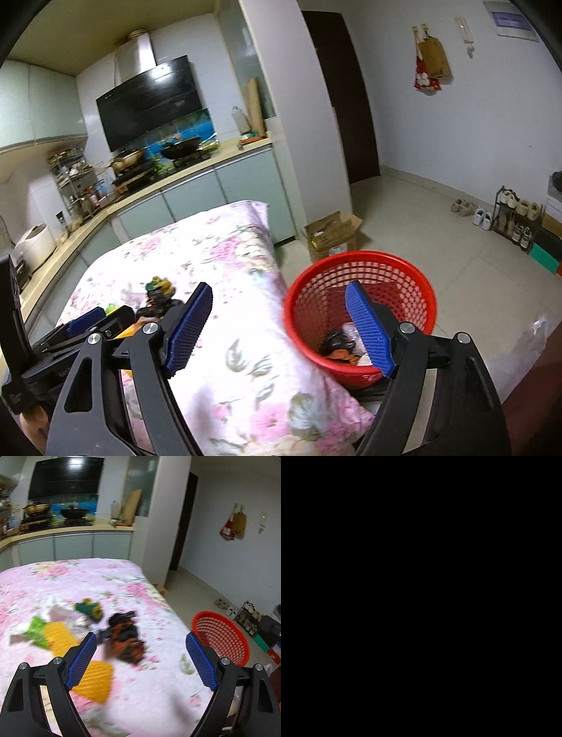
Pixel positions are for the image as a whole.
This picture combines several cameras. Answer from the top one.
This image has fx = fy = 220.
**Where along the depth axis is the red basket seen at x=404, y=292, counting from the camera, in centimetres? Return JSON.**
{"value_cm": 29.1}

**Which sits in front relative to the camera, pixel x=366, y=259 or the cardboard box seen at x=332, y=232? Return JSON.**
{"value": "pixel x=366, y=259"}

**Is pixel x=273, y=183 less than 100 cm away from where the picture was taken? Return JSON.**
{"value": false}

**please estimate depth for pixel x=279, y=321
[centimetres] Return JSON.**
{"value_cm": 25.2}

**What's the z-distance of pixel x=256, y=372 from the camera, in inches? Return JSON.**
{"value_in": 7.7}

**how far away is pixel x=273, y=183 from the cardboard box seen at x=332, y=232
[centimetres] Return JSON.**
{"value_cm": 50.5}

